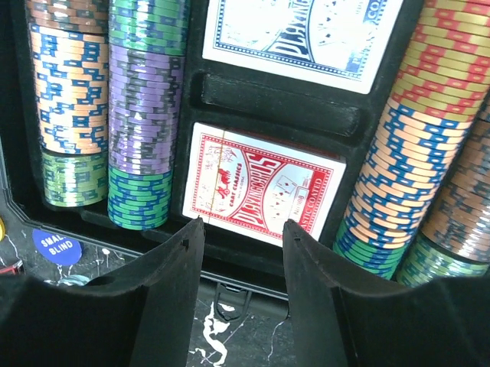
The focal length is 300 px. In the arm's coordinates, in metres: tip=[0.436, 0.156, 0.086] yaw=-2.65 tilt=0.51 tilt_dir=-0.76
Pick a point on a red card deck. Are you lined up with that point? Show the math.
Red card deck: pixel (264, 186)
Spot straight below the gripper: (255, 193)
Gap right in the picture ≈ 0.006 m
Gap up in the picture ≈ 0.005 m
Picture right, in the arm's axes = (cos(yaw), sin(yaw)) = (cos(-2.65), sin(-2.65)) = (-0.882, -0.472)
Picture up, in the arm's axes = (-sin(yaw), cos(yaw)) = (0.472, -0.882)
Move = gap right × picture right + gap up × picture up = 0.006 × (-0.882, -0.472) + 0.005 × (0.472, -0.882) = (-0.003, -0.007) m
Goal = tip + move = (0.436, 0.156) + (-0.003, -0.007) = (0.433, 0.149) m
Length of the move = √((-0.003)² + (-0.007)²) = 0.008 m
Lined up (within 0.02 m)? 0.008 < 0.02, so yes
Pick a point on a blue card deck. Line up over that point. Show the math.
Blue card deck: pixel (302, 31)
Spot straight below the gripper: (255, 193)
Gap right in the picture ≈ 0.023 m
Gap up in the picture ≈ 0.090 m
Picture right, in the arm's axes = (cos(yaw), sin(yaw)) = (cos(-2.65), sin(-2.65)) = (-0.882, -0.472)
Picture up, in the arm's axes = (-sin(yaw), cos(yaw)) = (0.472, -0.882)
Move = gap right × picture right + gap up × picture up = 0.023 × (-0.882, -0.472) + 0.090 × (0.472, -0.882) = (0.022, -0.090) m
Goal = tip + move = (0.436, 0.156) + (0.022, -0.090) = (0.458, 0.066) m
Length of the move = √(0.022² + (-0.090)²) = 0.093 m
Lined up before moving (within 0.02 m)? 0.093 ≥ 0.02, so no
